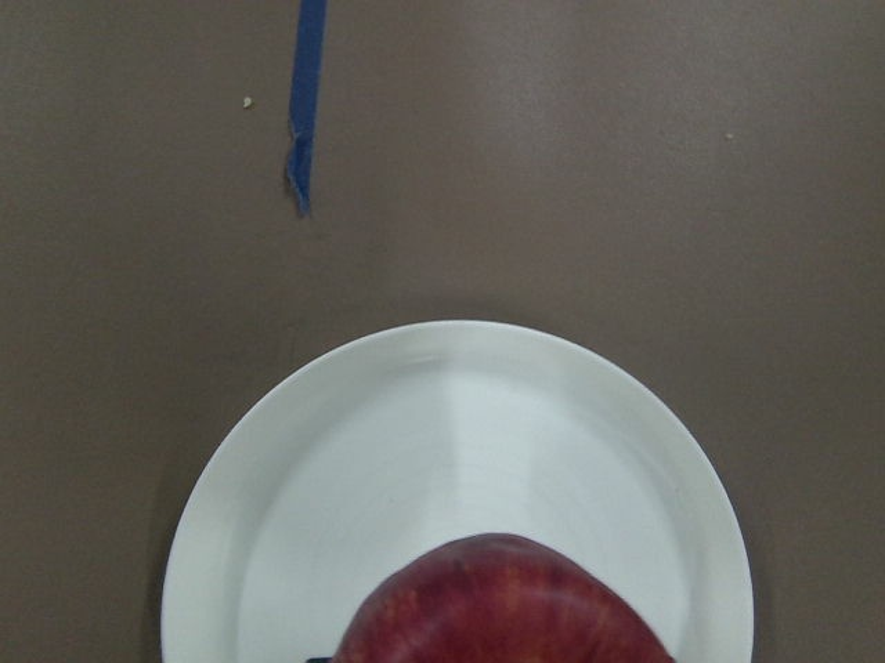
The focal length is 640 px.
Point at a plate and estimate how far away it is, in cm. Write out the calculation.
Pixel: (429, 434)
Edge pixels: (192, 491), (725, 491)
Span in pixels = 725 - 192 = 533 px
True span ≈ 17.1 cm
Depth = focal length × true span / span in pixels = 640 × 17.1 / 533 = 20.5 cm
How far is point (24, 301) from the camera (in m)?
0.220
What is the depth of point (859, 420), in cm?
23.8
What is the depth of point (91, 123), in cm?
22.9
